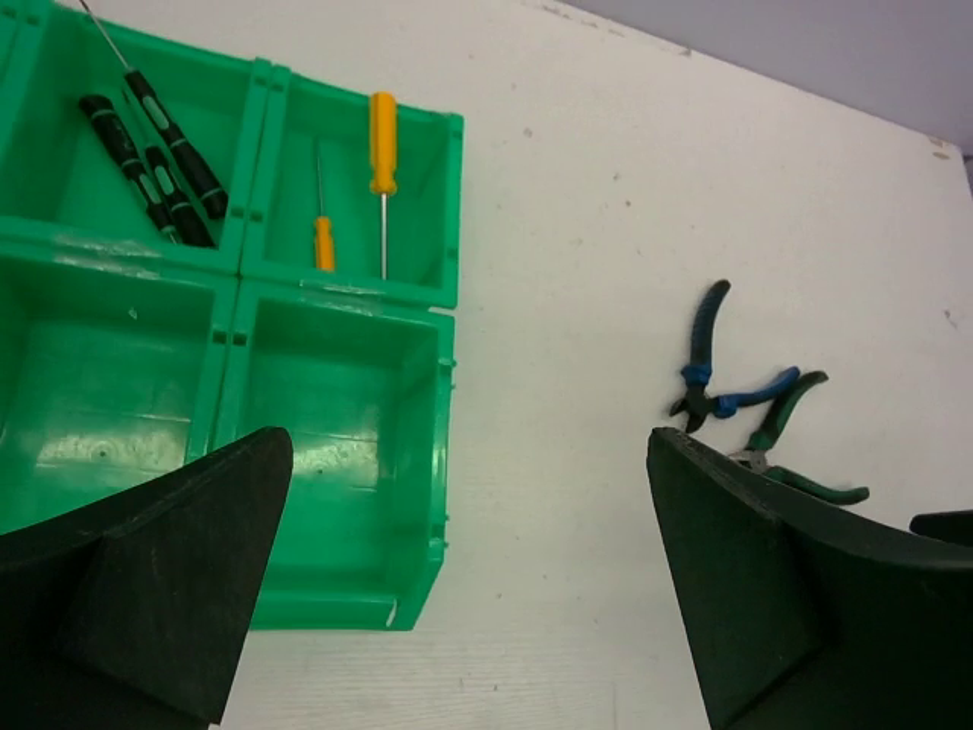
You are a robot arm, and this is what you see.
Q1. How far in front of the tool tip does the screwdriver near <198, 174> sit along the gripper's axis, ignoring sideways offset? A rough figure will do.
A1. 25 centimeters

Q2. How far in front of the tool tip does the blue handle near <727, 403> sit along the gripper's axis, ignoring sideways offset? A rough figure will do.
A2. 20 centimeters

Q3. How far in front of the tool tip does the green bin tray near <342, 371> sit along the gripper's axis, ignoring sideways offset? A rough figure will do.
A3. 17 centimeters

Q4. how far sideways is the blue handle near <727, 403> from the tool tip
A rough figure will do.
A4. right: 20 centimeters

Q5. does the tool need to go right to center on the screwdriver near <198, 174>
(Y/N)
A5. N

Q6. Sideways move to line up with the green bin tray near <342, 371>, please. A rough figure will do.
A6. left: 9 centimeters

